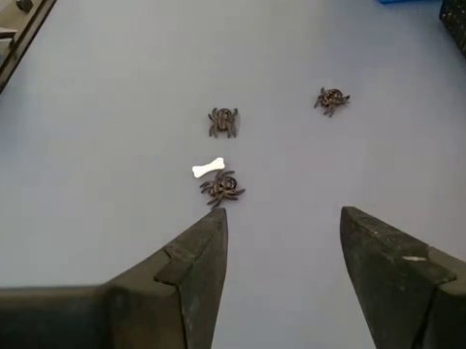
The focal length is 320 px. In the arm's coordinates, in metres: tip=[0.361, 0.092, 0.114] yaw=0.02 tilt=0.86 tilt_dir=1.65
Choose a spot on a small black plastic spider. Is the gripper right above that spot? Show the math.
Small black plastic spider: at (330, 100)
Where the gripper would land: (280, 283)
Error right in the picture: about 0.048 m
Error up in the picture: about 0.148 m
Picture right, in the arm's axes = (cos(yaw), sin(yaw)) = (cos(0.02), sin(0.02)) = (1.000, 0.020)
Picture up, in the arm's axes = (-sin(yaw), cos(yaw)) = (-0.020, 1.000)
Move = error right * picture right + error up * picture up = 0.048 * (1.000, 0.020) + 0.148 * (-0.020, 1.000) = (0.045, 0.149) m
New position = tip + move = (0.361, 0.092) + (0.045, 0.149) = (0.406, 0.241) m
Distance to move = sqrt(0.045^2 + 0.149^2) = 0.156 m
Lined up (within 0.02 m)? 0.156 >= 0.02, so no
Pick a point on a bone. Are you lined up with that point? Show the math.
Bone: at (216, 165)
Where the gripper would land: (280, 283)
Error right in the picture: about -0.046 m
Error up in the picture: about 0.087 m
Picture right, in the arm's axes = (cos(yaw), sin(yaw)) = (cos(0.02), sin(0.02)) = (1.000, 0.020)
Picture up, in the arm's axes = (-sin(yaw), cos(yaw)) = (-0.020, 1.000)
Move = error right * picture right + error up * picture up = -0.046 * (1.000, 0.020) + 0.087 * (-0.020, 1.000) = (-0.048, 0.086) m
New position = tip + move = (0.361, 0.092) + (-0.048, 0.086) = (0.313, 0.178) m
Distance to move = sqrt((-0.048)^2 + 0.086^2) = 0.098 m
Lined up (within 0.02 m)? 0.098 >= 0.02, so no
